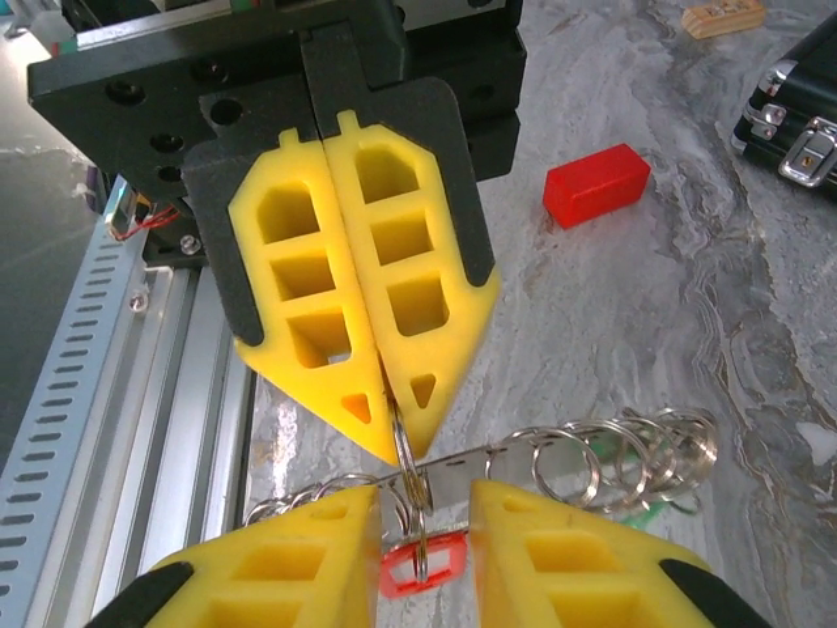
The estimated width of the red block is 39 millimeters.
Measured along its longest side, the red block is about 68 millimeters.
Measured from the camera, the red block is 318 millimeters away.
